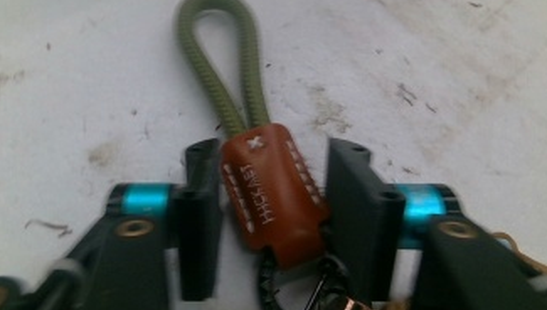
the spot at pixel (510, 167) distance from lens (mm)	127
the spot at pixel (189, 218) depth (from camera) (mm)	74
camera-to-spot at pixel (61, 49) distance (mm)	131
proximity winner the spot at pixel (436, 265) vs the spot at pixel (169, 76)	spot at pixel (436, 265)
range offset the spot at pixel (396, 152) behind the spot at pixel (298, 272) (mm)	24
